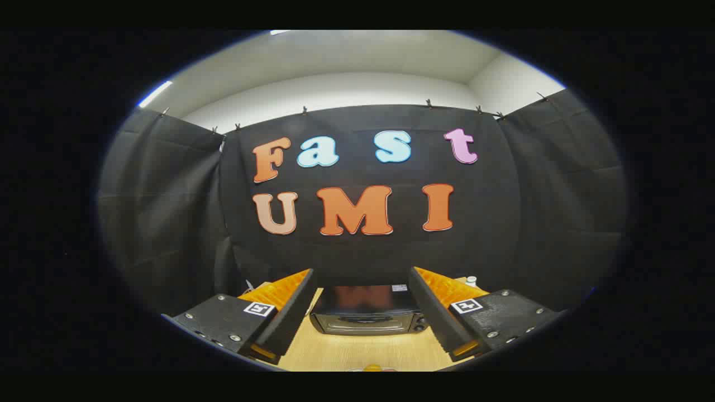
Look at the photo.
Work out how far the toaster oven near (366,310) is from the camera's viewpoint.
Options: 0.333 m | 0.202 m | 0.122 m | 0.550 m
0.550 m
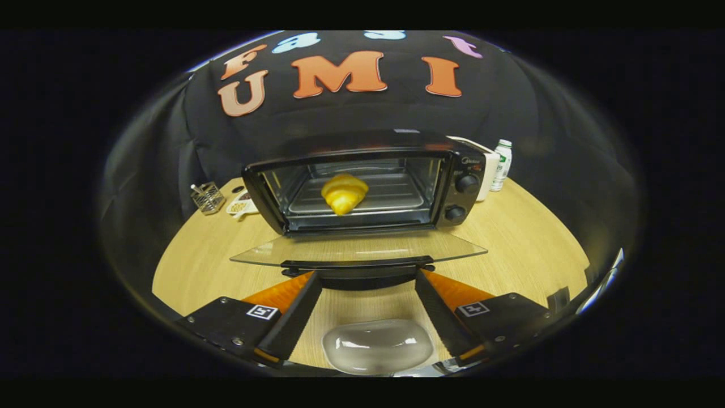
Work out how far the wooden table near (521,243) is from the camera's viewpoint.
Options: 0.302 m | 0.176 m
0.302 m
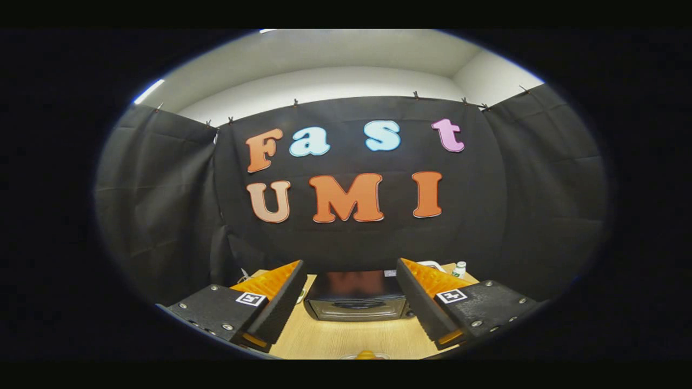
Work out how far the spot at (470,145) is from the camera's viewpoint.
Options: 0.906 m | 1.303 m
0.906 m
